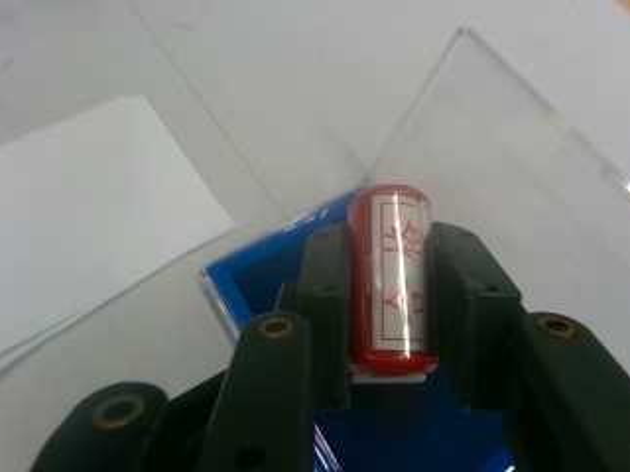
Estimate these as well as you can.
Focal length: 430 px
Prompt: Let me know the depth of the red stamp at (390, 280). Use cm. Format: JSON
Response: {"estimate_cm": 9.1}

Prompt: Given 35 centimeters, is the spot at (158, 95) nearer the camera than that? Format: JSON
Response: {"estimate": true}

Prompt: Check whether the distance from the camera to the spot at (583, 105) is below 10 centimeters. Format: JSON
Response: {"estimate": false}

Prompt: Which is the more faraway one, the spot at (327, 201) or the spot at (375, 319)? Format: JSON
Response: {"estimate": "spot at (327, 201)"}

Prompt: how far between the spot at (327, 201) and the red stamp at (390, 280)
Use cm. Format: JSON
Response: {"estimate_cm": 13.1}

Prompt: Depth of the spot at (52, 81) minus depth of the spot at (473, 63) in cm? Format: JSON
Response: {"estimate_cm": 9.3}

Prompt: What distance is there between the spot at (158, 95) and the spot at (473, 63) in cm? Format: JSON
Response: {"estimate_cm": 17.3}

